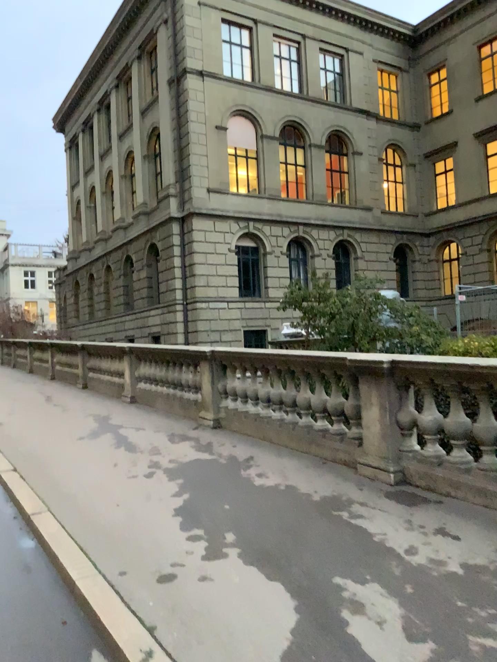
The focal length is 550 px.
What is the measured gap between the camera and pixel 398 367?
4.61m

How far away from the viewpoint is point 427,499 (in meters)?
4.14

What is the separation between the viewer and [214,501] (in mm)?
4297

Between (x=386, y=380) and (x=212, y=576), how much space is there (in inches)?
91.7

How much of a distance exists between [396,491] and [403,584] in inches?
58.4

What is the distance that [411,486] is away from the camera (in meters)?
4.41

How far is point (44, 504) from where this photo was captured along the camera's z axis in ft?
14.8

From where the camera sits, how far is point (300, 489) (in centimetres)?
452

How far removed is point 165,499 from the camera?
174 inches

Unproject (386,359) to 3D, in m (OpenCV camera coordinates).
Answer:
(1.16, 0.30, 4.64)

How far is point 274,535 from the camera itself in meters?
3.62

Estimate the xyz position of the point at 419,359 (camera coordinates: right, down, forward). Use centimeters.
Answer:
(137, 29, 441)

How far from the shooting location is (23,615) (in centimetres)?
292

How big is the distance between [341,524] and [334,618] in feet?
3.71

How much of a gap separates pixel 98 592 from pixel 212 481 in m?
1.90

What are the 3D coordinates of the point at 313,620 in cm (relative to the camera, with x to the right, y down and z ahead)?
(31, 141, 262)
